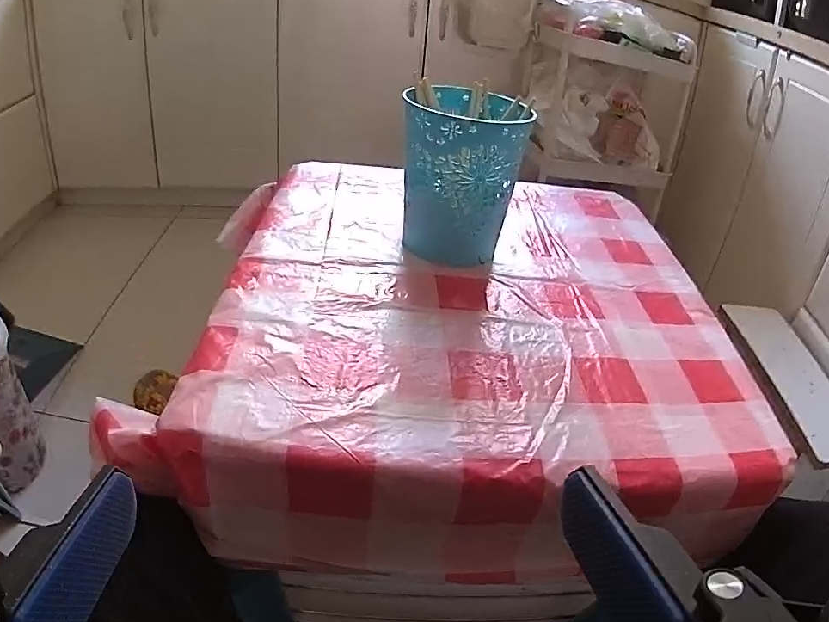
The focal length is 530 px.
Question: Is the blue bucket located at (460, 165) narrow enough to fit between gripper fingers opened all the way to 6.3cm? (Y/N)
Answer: N

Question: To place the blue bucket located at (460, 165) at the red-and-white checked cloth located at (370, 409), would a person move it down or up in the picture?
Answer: down

